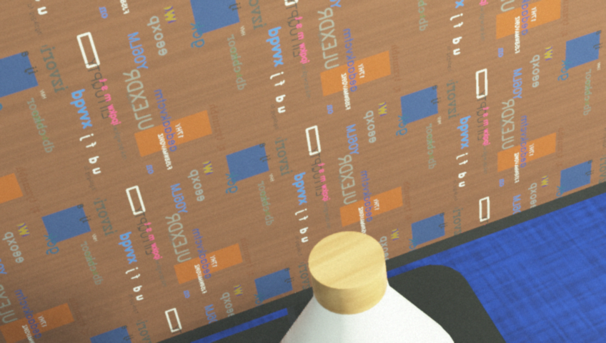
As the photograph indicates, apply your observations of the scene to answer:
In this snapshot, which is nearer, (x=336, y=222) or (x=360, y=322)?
(x=360, y=322)

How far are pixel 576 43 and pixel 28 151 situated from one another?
0.969 ft

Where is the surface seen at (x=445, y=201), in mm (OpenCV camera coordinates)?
(83, 17, 678)

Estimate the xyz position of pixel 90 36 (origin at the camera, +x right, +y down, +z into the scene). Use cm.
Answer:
(-9.5, -6.0, 52.5)

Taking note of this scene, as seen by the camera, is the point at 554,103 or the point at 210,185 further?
the point at 554,103

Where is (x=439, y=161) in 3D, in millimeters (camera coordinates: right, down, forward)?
(77, -6, 655)

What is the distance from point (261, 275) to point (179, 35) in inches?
6.96

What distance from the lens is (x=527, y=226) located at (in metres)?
0.877

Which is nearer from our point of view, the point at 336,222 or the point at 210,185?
the point at 210,185

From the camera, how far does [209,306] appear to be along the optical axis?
0.665 metres

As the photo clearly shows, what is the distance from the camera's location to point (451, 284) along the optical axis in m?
0.833

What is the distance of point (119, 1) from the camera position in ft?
1.700

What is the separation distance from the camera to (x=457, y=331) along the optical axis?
80.3 centimetres

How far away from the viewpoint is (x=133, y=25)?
529mm

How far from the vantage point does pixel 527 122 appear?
0.660m

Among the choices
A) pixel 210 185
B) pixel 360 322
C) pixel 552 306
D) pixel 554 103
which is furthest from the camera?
pixel 552 306

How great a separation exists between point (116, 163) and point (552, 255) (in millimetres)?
396

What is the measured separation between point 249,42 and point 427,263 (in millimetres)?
353

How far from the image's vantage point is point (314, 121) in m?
0.603

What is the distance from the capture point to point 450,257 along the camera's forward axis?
86.5cm

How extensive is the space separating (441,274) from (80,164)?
35.2cm

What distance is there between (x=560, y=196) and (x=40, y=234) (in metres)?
0.315

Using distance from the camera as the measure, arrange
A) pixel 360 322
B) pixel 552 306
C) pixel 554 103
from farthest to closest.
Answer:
1. pixel 552 306
2. pixel 554 103
3. pixel 360 322
